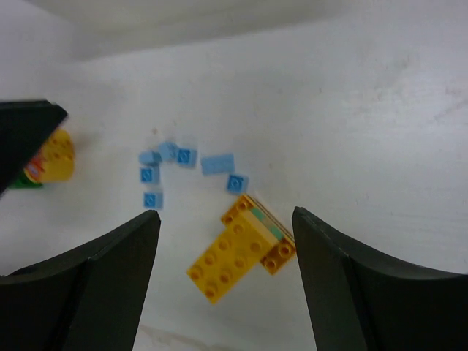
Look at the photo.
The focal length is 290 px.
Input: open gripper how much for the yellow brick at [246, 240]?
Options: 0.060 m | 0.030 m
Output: 0.030 m
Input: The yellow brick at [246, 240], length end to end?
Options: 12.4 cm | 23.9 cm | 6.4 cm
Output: 6.4 cm
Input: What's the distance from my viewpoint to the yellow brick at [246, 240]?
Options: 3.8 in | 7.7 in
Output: 7.7 in
